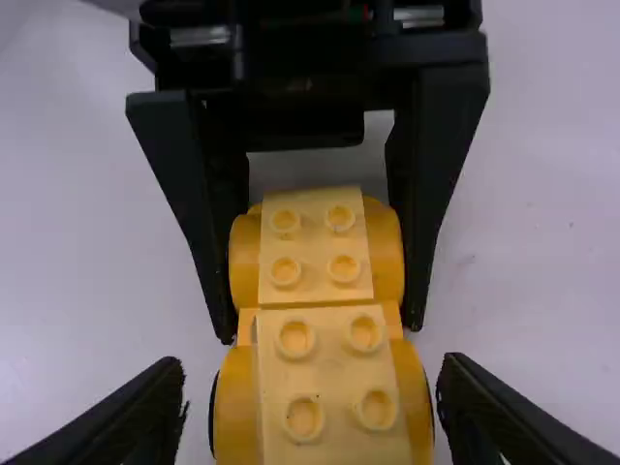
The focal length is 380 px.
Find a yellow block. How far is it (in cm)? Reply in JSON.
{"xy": [330, 397], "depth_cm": 8.9}
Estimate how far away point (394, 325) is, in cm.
11.0
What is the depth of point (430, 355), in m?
0.131
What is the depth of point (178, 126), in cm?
10.4
